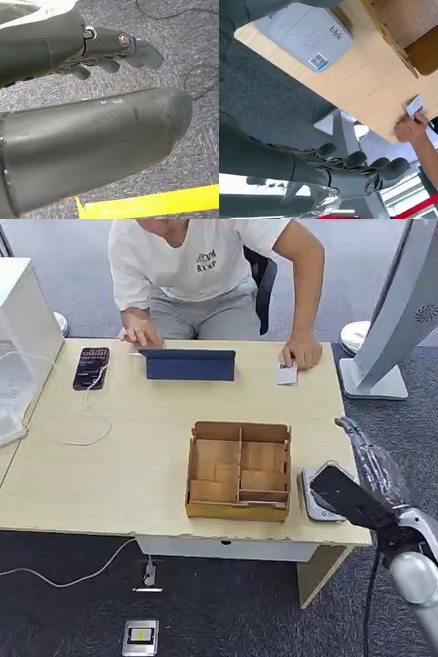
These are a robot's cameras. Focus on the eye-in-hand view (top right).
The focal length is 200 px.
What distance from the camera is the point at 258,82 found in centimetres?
129.4

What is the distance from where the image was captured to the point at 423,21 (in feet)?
0.82

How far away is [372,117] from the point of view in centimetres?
52.7

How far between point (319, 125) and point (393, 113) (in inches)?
47.74

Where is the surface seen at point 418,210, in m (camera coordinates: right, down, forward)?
(0.674, 0.765, 1.393)

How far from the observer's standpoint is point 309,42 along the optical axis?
289 mm

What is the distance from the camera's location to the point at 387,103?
0.50 meters

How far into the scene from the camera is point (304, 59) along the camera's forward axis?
1.013 feet

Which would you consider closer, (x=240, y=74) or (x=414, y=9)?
(x=414, y=9)

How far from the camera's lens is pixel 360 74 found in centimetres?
39.8

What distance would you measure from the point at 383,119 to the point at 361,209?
946 mm

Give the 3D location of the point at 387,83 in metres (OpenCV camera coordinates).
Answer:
(0.136, -0.060, 0.440)

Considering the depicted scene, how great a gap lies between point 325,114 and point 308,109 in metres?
0.16

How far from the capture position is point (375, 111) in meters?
0.51

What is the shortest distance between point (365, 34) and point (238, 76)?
3.513 ft

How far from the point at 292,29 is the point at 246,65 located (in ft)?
3.34

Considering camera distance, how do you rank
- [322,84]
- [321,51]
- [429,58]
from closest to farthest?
[429,58]
[321,51]
[322,84]

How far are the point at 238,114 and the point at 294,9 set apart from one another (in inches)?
52.42

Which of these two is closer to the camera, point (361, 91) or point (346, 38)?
point (346, 38)

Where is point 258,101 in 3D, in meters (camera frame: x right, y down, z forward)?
(-0.462, -0.053, 1.406)

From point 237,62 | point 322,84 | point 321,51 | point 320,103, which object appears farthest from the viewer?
point 320,103

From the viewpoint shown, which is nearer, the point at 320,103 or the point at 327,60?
the point at 327,60

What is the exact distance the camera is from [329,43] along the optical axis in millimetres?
298
